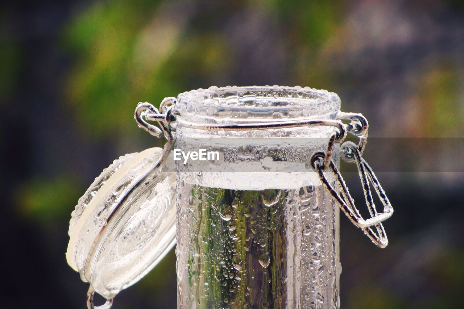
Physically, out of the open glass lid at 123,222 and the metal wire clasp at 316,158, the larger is the metal wire clasp.
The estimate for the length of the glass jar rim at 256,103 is 50 mm.
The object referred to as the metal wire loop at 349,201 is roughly 33 mm long.
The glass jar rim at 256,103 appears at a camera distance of 243 mm.
